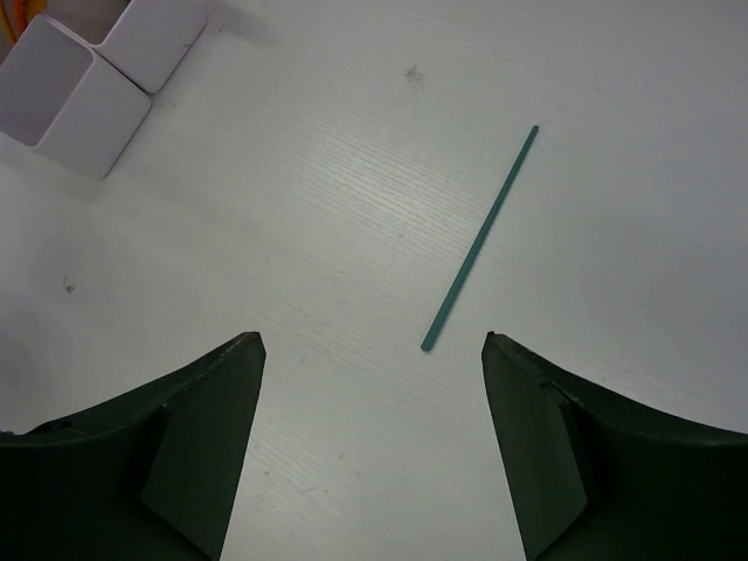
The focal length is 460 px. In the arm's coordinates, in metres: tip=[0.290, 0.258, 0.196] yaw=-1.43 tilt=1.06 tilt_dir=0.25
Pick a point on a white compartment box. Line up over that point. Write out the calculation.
White compartment box: pixel (68, 105)
Going straight down, the gripper lands at: (427, 356)
Offset right in the picture ≈ -0.267 m
Offset up in the picture ≈ 0.193 m
Picture right, in the arm's axes = (cos(yaw), sin(yaw)) = (cos(-1.43), sin(-1.43)) = (0.140, -0.990)
Picture up, in the arm's axes = (-sin(yaw), cos(yaw)) = (0.990, 0.140)
Move = offset right × picture right + offset up × picture up = -0.267 × (0.140, -0.990) + 0.193 × (0.990, 0.140) = (0.154, 0.291) m
Target = tip + move = (0.290, 0.258) + (0.154, 0.291) = (0.444, 0.549) m
Distance to move = √(0.154² + 0.291²) = 0.329 m
Lined up already (within 0.02 m)? 0.329 ≥ 0.02, so no
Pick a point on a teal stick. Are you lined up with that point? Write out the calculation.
Teal stick: pixel (450, 298)
Going straight down, the gripper lands at: (427, 356)
Offset right in the picture ≈ 0.018 m
Offset up in the picture ≈ 0.041 m
Picture right, in the arm's axes = (cos(yaw), sin(yaw)) = (cos(-1.43), sin(-1.43)) = (0.140, -0.990)
Picture up, in the arm's axes = (-sin(yaw), cos(yaw)) = (0.990, 0.140)
Move = offset right × picture right + offset up × picture up = 0.018 × (0.140, -0.990) + 0.041 × (0.990, 0.140) = (0.043, -0.012) m
Target = tip + move = (0.290, 0.258) + (0.043, -0.012) = (0.333, 0.246) m
Distance to move = √(0.043² + (-0.012)²) = 0.045 m
Lined up (within 0.02 m)? 0.045 ≥ 0.02, so no
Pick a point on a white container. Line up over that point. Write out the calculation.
White container: pixel (144, 35)
Going straight down, the gripper lands at: (427, 356)
Offset right in the picture ≈ -0.222 m
Offset up in the picture ≈ 0.264 m
Picture right, in the arm's axes = (cos(yaw), sin(yaw)) = (cos(-1.43), sin(-1.43)) = (0.140, -0.990)
Picture up, in the arm's axes = (-sin(yaw), cos(yaw)) = (0.990, 0.140)
Move = offset right × picture right + offset up × picture up = -0.222 × (0.140, -0.990) + 0.264 × (0.990, 0.140) = (0.230, 0.257) m
Target = tip + move = (0.290, 0.258) + (0.230, 0.257) = (0.520, 0.515) m
Distance to move = √(0.230² + 0.257²) = 0.345 m
Lined up already (within 0.02 m)? 0.345 ≥ 0.02, so no
